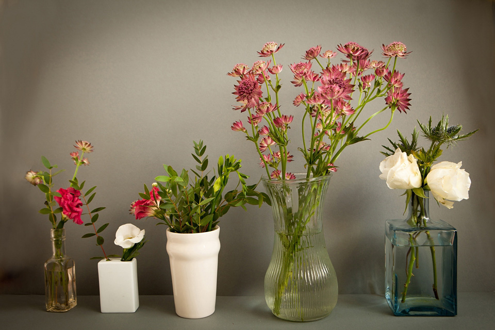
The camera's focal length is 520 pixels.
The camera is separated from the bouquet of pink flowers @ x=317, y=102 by 25.2 in.
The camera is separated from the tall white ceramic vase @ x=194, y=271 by 28.4 in.
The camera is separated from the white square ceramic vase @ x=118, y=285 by 29.7 in.
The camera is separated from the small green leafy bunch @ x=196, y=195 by 29.2 in.
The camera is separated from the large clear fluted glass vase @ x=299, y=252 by 27.9 in.
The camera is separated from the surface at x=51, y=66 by 33.4 in.
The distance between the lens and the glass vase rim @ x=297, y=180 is 27.2 in.
